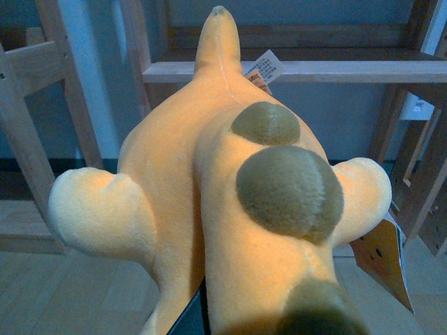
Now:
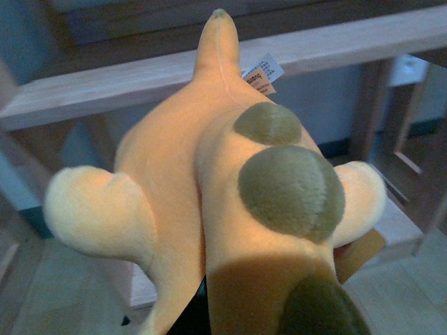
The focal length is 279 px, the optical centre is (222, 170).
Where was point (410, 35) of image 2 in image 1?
out of view
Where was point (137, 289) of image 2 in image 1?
hidden
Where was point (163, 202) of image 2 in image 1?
moved
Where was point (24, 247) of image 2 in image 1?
hidden
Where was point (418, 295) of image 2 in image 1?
out of view
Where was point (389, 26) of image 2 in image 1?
out of view
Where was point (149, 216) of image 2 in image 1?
moved
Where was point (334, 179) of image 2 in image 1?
on the gripper
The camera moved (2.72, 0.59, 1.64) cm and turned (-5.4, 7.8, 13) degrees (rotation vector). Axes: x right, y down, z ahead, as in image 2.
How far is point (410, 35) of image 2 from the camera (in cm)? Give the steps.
In image 1: out of view, so can't triangulate
Depth ≈ 32.0 cm
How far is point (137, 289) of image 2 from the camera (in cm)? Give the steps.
In image 1: hidden, so can't triangulate
Depth ≈ 56.3 cm
